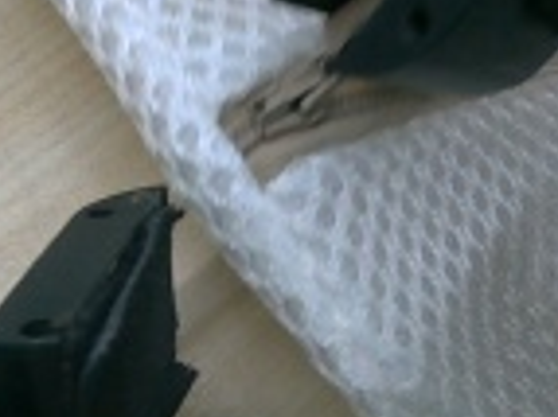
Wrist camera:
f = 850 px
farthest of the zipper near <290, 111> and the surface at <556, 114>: surface at <556, 114>
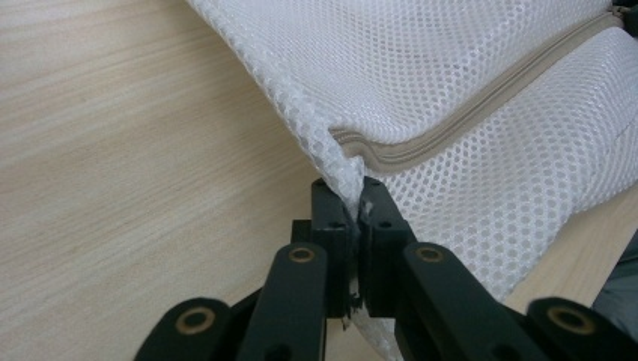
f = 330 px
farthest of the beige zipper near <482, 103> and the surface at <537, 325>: beige zipper near <482, 103>
